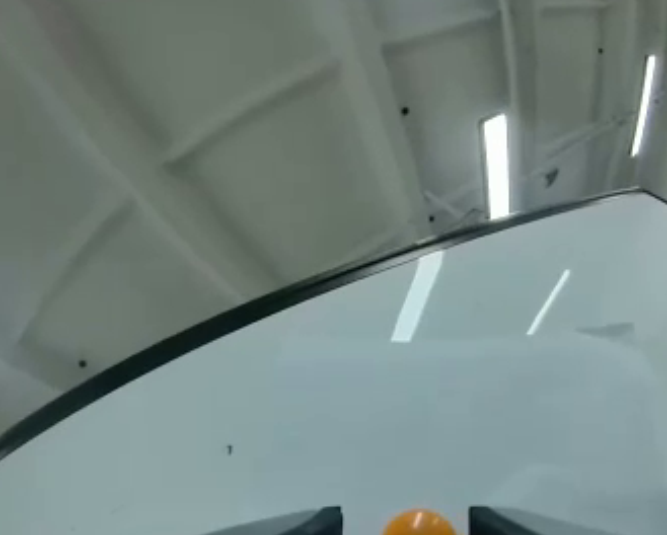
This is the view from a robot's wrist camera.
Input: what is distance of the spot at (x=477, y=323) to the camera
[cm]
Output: Looks like 17.9 cm.
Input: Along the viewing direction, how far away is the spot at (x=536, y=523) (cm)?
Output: Its depth is about 7.8 cm.
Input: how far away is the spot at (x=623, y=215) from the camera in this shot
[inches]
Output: Looks like 13.0 in.
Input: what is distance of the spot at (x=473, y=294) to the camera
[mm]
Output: 204 mm from the camera.
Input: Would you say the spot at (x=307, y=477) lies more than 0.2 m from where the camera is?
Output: no
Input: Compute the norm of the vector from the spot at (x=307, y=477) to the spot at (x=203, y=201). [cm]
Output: Roughly 246.8 cm in a straight line.
